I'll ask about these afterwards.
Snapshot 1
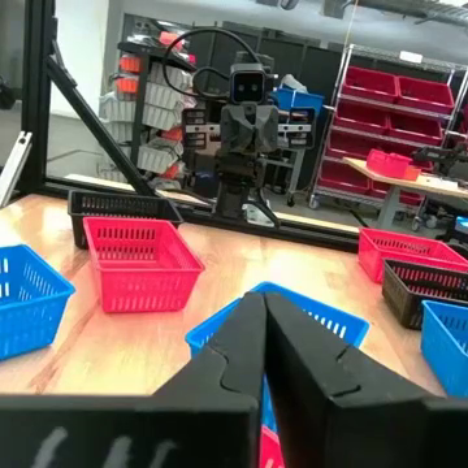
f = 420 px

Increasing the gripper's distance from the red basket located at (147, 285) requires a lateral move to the right.
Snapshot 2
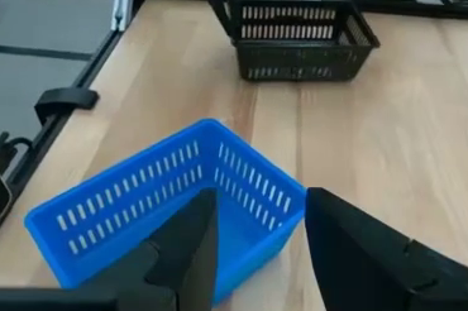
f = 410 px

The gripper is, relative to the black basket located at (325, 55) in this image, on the left.
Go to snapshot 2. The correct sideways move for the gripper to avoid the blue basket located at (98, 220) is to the right.
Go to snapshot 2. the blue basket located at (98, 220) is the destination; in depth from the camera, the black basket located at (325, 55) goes closer
